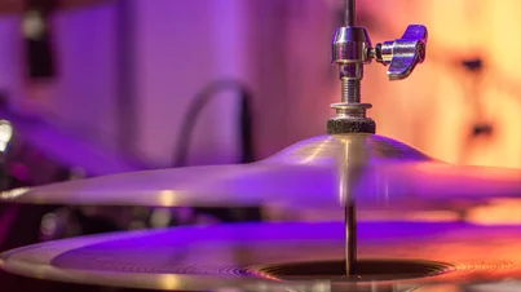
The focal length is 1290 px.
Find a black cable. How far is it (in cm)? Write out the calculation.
Pixel: (197, 111)
Opposite edges: (172, 160), (251, 97)
Size in the image = √((251 - 172)² + (160 - 97)²) = 101 px
Actual size ≈ 11.0 cm
Distance from the camera = focal length · actual size / size in the image = 1290 · 11.0 / 101 = 140.5 cm
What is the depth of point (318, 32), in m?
1.94
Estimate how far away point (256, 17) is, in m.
1.89
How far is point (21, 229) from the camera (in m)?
1.12
